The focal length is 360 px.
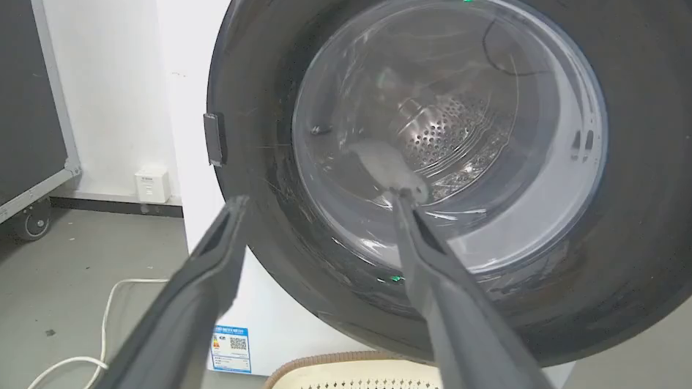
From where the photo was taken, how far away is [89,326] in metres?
0.732

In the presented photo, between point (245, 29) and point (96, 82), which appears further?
point (96, 82)

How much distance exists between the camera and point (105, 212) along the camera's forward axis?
3.788 ft

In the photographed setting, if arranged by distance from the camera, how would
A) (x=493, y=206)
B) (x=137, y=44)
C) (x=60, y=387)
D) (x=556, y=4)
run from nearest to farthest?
(x=556, y=4) → (x=493, y=206) → (x=60, y=387) → (x=137, y=44)

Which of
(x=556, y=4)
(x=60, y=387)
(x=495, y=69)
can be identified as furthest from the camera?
(x=60, y=387)

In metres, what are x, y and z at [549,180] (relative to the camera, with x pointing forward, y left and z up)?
(0.442, -0.246, 0.017)

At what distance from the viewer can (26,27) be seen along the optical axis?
0.818m

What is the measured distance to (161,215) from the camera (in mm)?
1147

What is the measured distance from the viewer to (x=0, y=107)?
2.538 ft

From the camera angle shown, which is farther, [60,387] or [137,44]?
[137,44]

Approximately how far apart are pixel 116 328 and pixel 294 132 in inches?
24.90

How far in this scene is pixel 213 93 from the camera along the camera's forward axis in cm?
38.0

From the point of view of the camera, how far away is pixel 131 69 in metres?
0.941

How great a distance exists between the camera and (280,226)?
451mm

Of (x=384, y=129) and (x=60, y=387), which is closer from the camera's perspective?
(x=384, y=129)

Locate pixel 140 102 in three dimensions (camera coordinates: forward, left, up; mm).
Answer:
(983, 592, 266)

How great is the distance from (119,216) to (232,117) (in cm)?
97.9

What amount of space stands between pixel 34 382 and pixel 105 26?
0.847 meters

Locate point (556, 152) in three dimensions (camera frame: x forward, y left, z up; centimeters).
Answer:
(43.2, -25.0, 5.1)

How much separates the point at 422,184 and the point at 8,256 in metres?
1.146

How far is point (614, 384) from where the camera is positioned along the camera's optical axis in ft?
2.267

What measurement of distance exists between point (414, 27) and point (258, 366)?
57.8 cm

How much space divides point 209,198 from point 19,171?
2.527 ft
